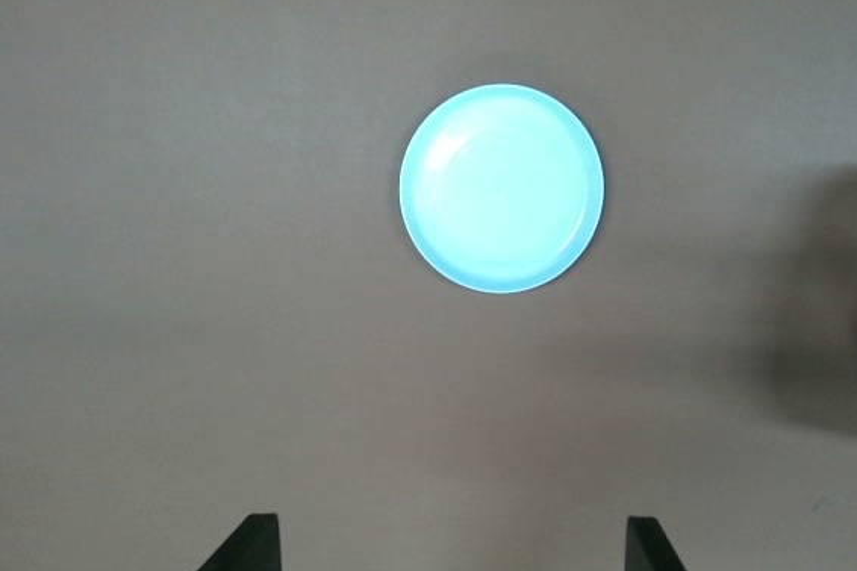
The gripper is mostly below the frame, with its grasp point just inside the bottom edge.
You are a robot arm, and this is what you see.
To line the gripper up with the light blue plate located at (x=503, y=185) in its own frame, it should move 0.023 metres to the right and 0.159 metres up.
